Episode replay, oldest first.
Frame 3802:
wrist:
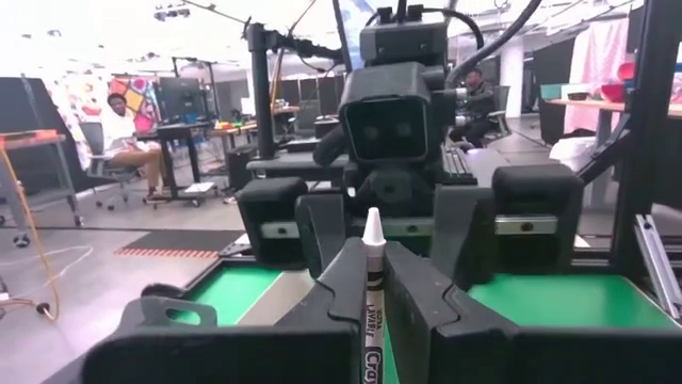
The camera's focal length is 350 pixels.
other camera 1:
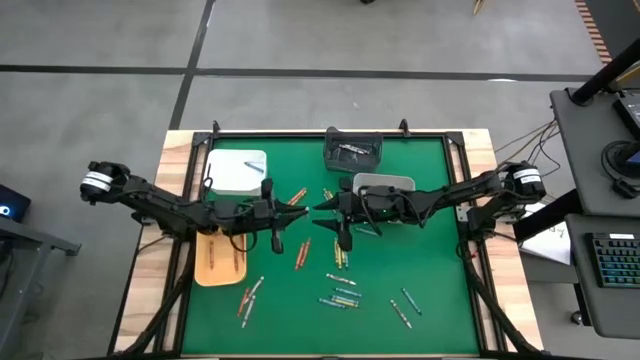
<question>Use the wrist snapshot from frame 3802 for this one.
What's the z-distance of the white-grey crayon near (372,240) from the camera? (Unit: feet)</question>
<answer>About 0.3 ft</answer>
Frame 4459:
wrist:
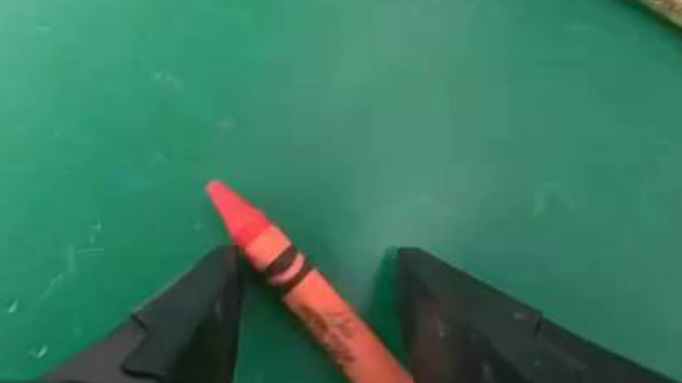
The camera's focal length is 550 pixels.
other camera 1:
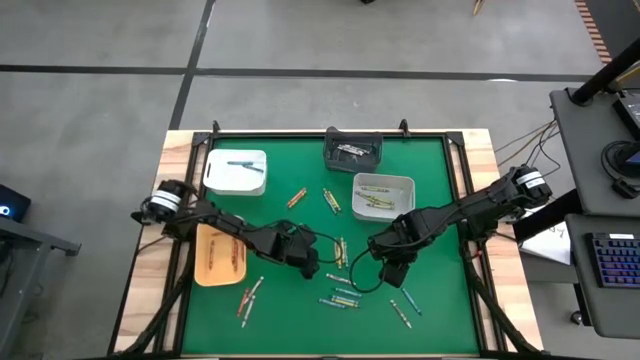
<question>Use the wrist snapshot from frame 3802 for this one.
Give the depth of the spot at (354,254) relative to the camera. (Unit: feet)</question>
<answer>About 0.3 ft</answer>
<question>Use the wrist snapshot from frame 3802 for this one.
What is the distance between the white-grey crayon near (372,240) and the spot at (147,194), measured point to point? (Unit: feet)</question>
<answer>About 16.9 ft</answer>
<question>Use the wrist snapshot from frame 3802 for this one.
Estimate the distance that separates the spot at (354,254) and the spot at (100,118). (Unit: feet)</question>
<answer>About 20.7 ft</answer>
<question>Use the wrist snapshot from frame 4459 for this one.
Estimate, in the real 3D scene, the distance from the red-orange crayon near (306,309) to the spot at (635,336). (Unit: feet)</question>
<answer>About 0.2 ft</answer>
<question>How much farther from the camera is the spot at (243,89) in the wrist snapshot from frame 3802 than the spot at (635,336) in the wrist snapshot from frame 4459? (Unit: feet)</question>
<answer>17.6 ft</answer>
